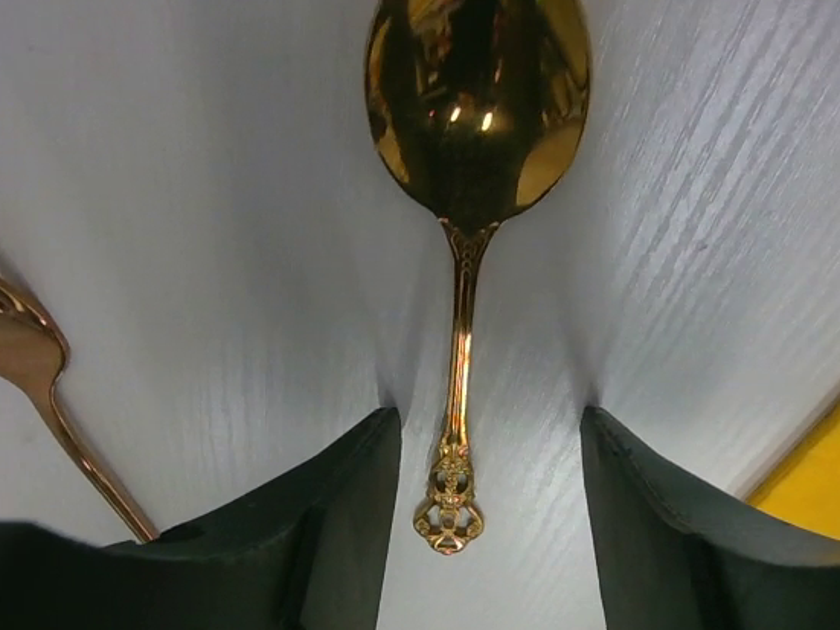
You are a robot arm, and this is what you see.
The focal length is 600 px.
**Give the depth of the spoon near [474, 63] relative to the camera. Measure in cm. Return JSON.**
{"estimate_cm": 8.9}

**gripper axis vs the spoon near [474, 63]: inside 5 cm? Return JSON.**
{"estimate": false}

